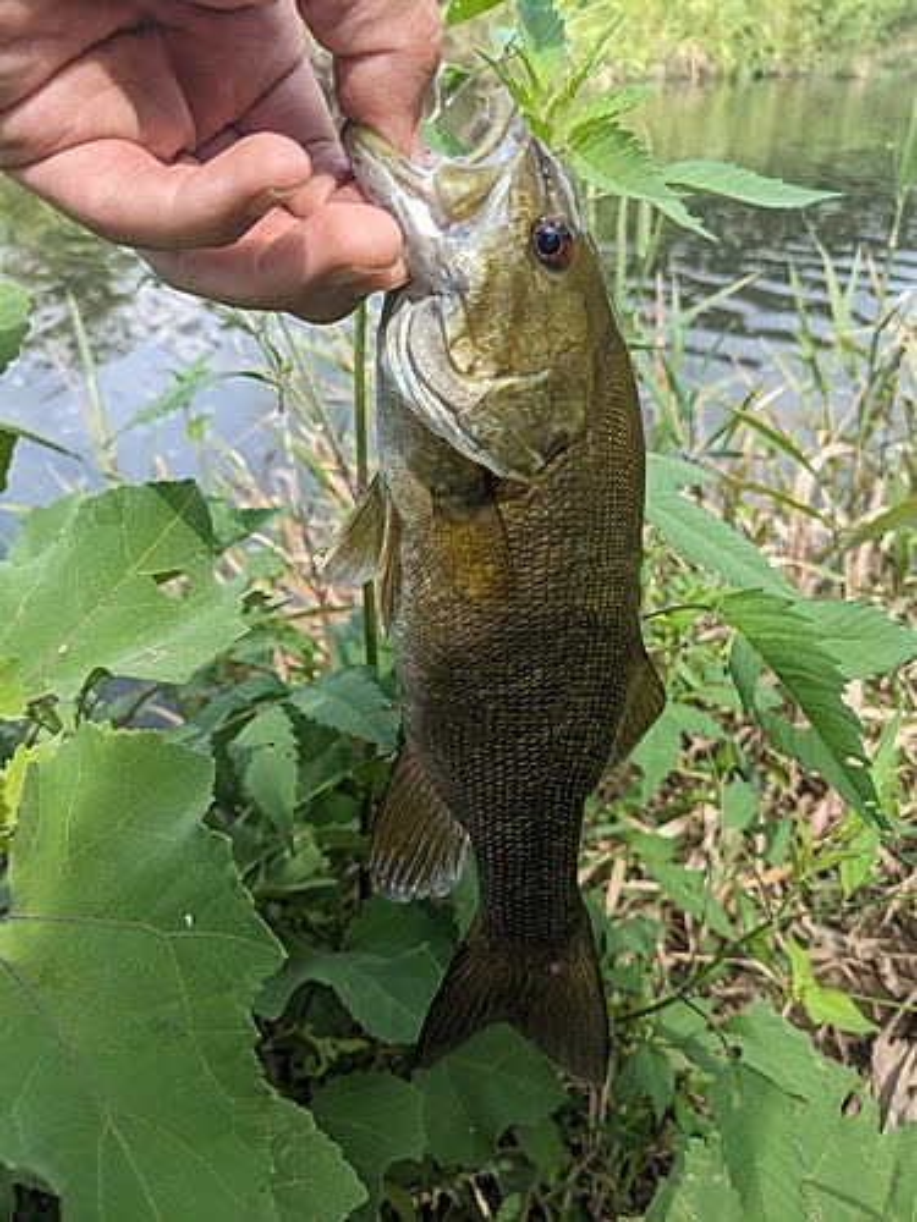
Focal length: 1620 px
[INFO] camera-to-broad green leaf at [808, 695] distance: 0.42 metres
[INFO] straight-line distance the surface at [463, 812] to the broad green leaf at [808, 695]: 0.11 metres
[INFO] lens-to-surface at [756, 1049] distance: 0.50 metres
[INFO] real distance the surface at [607, 602] to the surface at [756, 1049]: 0.16 metres
[INFO] the surface at [607, 602] camera range: 0.44 metres
[INFO] depth at the surface at [463, 812]: 0.47 metres
